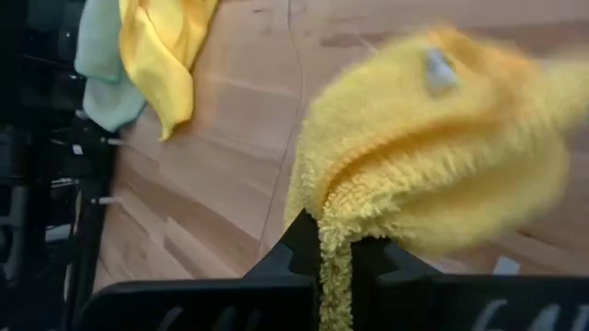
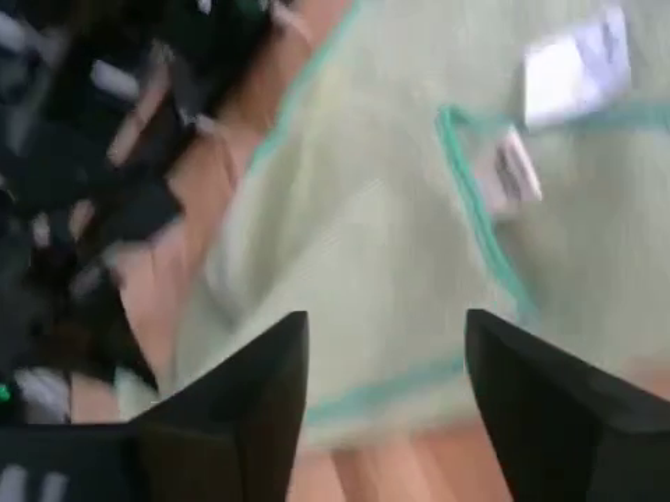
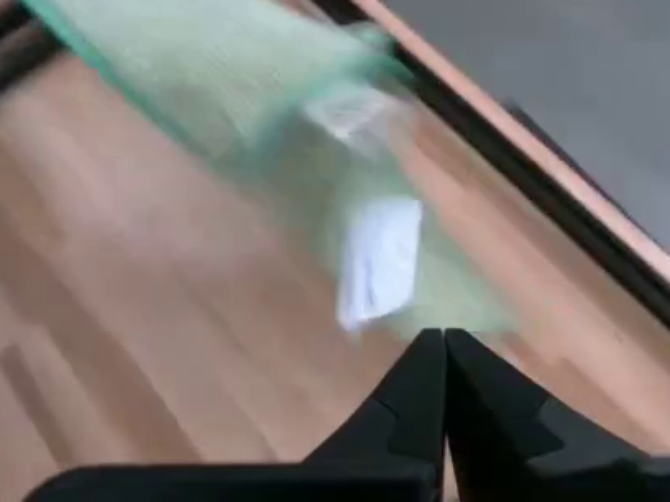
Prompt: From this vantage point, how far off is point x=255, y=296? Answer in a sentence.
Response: The depth is 43.8 centimetres.

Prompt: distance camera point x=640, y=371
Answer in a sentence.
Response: Its depth is about 36.6 centimetres.

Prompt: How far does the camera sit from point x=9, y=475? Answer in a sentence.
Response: The depth is 42.5 centimetres.

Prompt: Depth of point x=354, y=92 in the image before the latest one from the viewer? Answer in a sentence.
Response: I'd estimate 25.8 centimetres.

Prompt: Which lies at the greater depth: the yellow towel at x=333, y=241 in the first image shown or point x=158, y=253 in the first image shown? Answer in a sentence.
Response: The farther one is point x=158, y=253 in the first image shown.

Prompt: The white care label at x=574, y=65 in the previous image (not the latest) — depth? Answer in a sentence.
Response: That's 17.0 centimetres.

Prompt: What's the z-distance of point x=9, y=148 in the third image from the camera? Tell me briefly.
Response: Around 53.1 centimetres.

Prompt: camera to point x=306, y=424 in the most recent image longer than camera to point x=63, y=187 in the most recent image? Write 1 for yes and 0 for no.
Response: 0

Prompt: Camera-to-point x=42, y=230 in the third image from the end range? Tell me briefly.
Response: Estimated at 77.0 centimetres.

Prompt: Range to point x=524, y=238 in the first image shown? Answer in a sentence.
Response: I'd estimate 15.3 centimetres.

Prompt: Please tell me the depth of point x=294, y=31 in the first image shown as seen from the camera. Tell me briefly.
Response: About 26.4 centimetres from the camera.

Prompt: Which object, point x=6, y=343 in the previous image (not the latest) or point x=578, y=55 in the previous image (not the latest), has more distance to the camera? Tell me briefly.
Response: Point x=6, y=343 in the previous image (not the latest), I'd say.

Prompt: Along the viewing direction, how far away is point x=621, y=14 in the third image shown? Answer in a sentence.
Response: It's roughly 139.8 centimetres from the lens.

